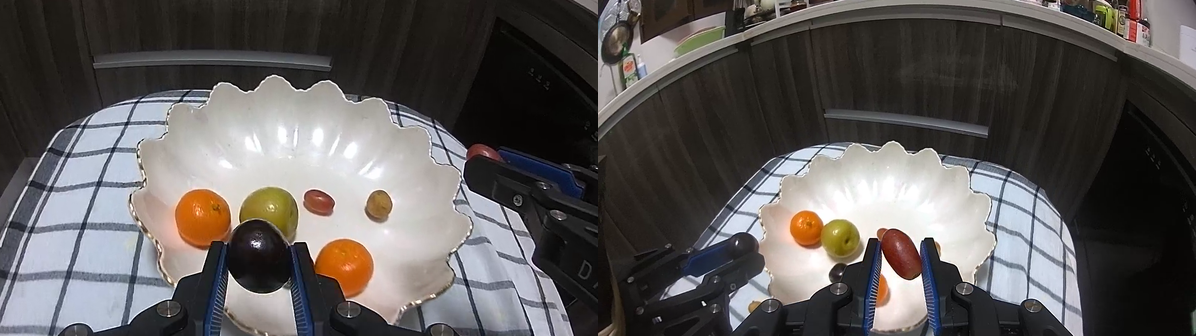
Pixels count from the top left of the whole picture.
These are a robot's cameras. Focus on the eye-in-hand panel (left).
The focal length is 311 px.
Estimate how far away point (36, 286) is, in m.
0.206
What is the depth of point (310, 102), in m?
0.347
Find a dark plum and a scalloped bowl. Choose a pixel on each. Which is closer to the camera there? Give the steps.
Dark plum: at (258, 256), depth ≈ 10.9 cm
Scalloped bowl: at (363, 127), depth ≈ 33.2 cm
Comparison: 10.9 < 33.2
Answer: dark plum
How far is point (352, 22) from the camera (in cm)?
61.9
